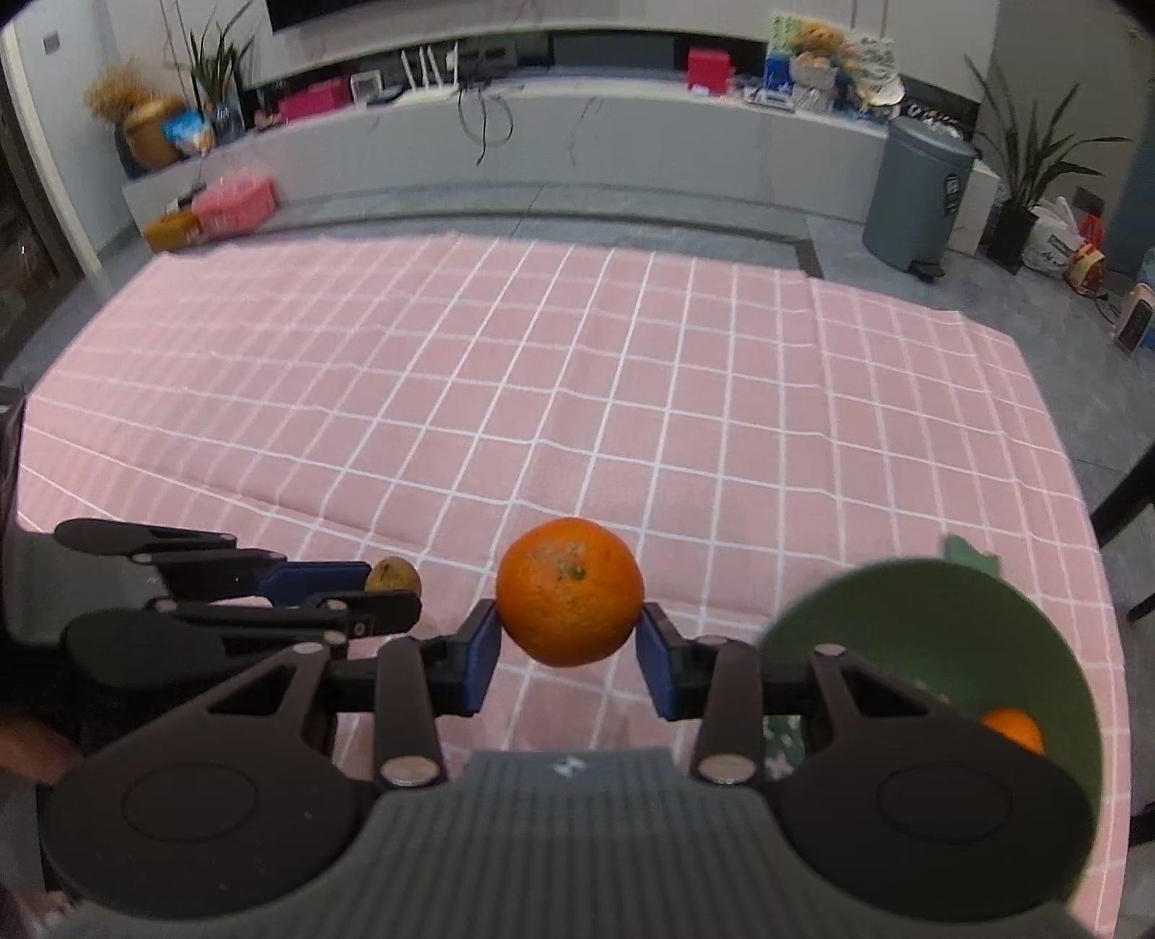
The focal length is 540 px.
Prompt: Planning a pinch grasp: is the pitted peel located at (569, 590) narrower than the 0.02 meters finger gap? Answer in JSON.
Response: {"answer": false}

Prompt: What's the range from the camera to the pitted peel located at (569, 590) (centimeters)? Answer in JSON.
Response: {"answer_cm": 12.7}

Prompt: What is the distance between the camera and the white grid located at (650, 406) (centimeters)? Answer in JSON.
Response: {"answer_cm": 35.4}

